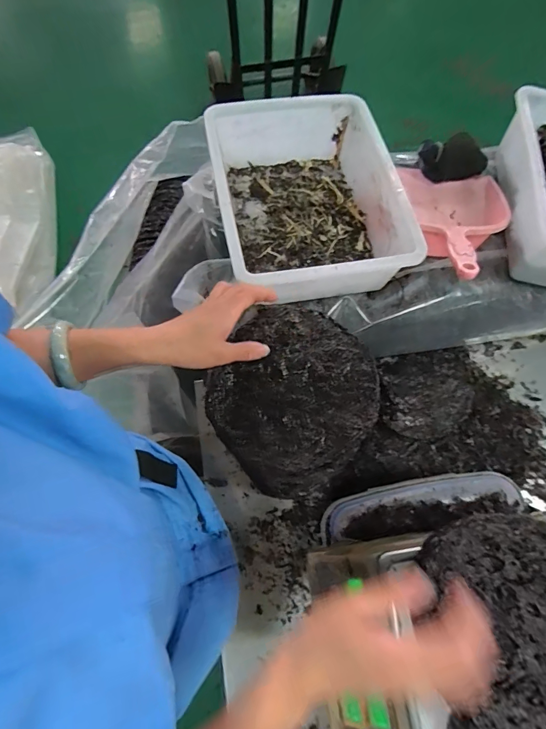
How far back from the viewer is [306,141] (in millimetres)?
727

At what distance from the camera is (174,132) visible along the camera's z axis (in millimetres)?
747

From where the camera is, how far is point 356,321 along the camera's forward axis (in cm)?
66.0

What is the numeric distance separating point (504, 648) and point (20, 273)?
1668 mm

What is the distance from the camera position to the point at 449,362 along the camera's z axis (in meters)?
0.776

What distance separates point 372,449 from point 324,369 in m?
0.274

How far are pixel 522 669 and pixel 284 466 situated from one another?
11.08 inches

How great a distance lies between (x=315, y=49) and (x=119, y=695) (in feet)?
6.423

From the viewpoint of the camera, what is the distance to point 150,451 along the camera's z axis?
488mm

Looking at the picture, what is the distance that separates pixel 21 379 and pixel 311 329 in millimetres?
322

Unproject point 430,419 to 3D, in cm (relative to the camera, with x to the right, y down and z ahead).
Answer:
(28.0, 9.7, 69.7)

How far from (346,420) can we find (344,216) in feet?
1.360

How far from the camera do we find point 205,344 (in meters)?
0.405

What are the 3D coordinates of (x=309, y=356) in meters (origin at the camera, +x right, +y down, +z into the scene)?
(0.045, -0.010, 0.482)

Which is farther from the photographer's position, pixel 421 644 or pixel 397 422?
pixel 397 422

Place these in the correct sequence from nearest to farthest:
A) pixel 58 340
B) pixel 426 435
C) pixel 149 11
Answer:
pixel 58 340
pixel 426 435
pixel 149 11

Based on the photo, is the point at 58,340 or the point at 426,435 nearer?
the point at 58,340

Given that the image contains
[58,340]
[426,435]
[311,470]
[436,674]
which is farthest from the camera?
[426,435]

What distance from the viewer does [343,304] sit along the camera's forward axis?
653mm

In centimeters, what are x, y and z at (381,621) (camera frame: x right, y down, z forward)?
(8.1, 19.0, 29.1)

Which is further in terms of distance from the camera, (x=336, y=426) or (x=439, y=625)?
(x=336, y=426)

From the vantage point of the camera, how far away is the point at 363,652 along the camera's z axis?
285 millimetres

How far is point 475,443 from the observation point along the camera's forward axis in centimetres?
71.3
